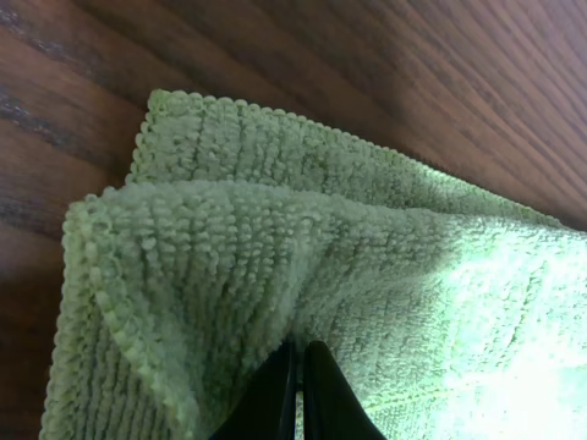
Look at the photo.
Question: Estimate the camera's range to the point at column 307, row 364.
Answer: Looks like 84 mm.

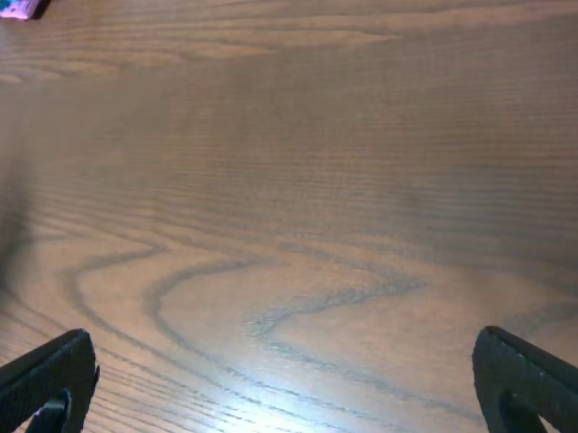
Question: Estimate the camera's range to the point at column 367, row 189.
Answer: Looks like 265 mm.

